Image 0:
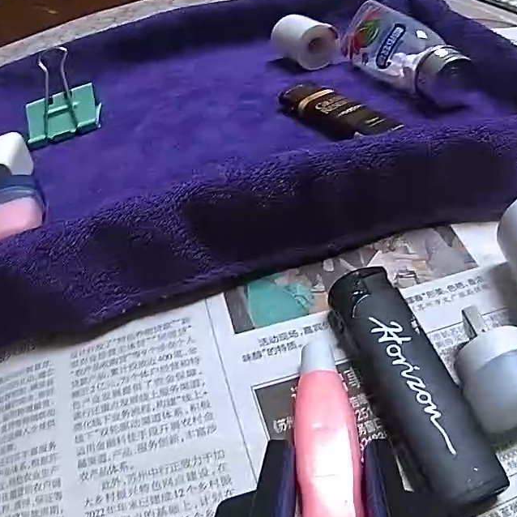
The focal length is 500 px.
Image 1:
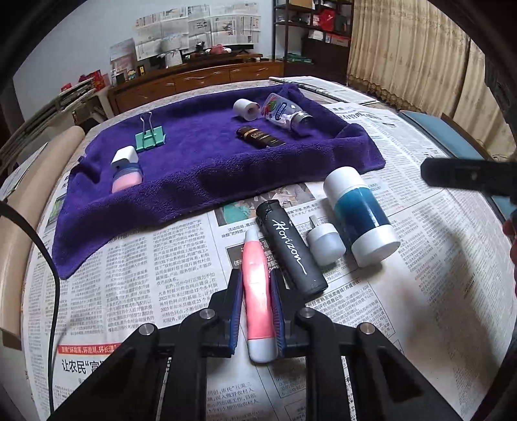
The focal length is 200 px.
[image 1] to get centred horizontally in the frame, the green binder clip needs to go right.
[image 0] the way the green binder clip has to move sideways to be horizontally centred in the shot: right.
